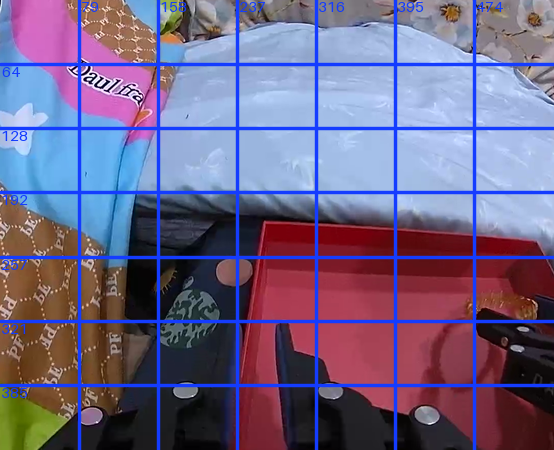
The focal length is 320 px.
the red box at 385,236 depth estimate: 21.4cm
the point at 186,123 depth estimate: 33.8cm
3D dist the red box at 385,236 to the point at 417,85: 45.1cm
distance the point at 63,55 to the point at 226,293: 34.5cm
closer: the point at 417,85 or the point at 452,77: the point at 417,85
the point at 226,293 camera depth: 23.0cm
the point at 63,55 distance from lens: 27.6cm
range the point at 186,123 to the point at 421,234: 27.2cm
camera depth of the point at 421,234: 21.0cm
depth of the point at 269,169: 27.2cm
